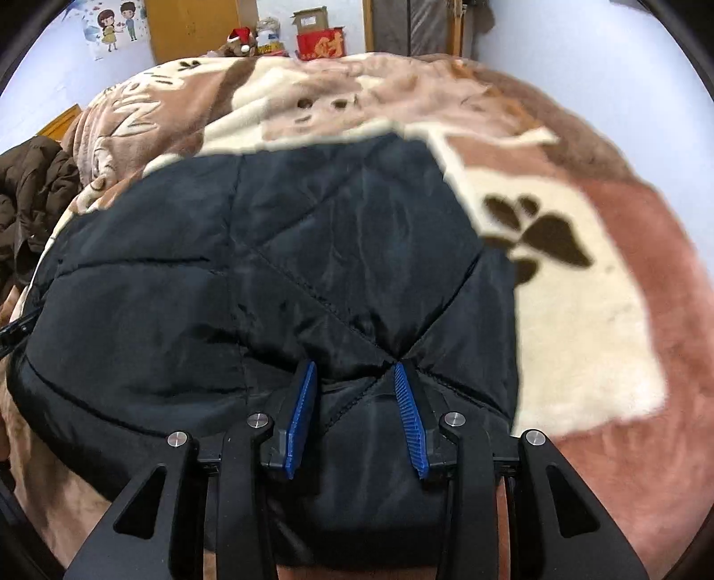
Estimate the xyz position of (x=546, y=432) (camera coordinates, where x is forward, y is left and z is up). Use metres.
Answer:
(0.133, -0.126, -0.088)

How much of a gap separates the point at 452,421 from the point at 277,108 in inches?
21.94

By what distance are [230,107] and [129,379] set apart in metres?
0.565

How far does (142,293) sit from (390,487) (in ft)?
0.516

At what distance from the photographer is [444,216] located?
14.8cm

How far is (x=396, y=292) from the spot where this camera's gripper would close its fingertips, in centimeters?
4.4

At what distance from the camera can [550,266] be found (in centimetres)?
18.8

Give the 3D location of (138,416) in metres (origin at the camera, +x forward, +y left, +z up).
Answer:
(0.096, 0.110, -0.059)

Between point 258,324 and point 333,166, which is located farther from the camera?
point 333,166

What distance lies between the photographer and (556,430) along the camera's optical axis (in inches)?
5.17

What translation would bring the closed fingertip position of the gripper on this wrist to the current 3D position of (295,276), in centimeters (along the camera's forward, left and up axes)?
(0.3, 3.0, 4.7)

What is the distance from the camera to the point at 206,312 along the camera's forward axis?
124 mm

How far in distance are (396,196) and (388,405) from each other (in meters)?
0.111

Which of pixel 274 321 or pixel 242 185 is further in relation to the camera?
pixel 242 185

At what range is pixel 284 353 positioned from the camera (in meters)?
0.124

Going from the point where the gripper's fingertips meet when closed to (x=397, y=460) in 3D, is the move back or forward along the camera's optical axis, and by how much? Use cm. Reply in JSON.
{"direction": "back", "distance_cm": 3.8}

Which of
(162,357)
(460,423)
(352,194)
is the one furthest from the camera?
(352,194)

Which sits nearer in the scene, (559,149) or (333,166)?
(333,166)

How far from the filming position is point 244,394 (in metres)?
0.116

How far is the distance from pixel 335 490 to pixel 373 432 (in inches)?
1.12

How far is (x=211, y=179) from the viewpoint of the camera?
0.155 m

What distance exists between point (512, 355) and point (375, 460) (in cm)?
8.4

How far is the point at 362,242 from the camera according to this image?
13.8cm

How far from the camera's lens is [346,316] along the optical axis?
0.127 m

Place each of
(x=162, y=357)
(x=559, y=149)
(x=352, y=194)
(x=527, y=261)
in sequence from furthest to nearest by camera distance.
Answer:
(x=559, y=149) → (x=527, y=261) → (x=352, y=194) → (x=162, y=357)

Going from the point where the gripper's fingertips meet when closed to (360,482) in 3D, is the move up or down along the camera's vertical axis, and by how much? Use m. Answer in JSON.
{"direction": "down", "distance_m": 0.032}

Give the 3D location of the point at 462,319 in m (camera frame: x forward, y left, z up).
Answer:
(0.128, -0.052, -0.010)
